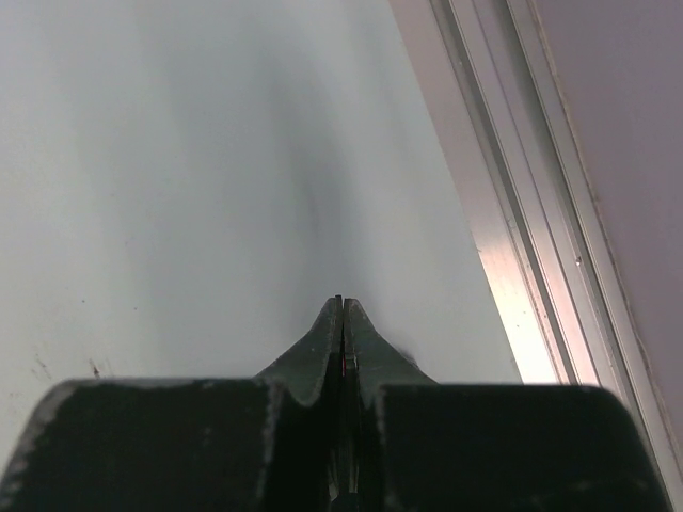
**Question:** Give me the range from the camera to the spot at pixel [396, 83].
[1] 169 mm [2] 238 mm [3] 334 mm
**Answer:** [1]

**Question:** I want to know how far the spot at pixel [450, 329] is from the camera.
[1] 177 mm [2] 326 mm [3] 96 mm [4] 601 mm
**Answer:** [1]

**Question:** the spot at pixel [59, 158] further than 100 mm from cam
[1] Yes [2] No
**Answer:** [1]

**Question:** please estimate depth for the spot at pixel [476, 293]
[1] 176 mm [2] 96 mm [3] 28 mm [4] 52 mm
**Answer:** [1]

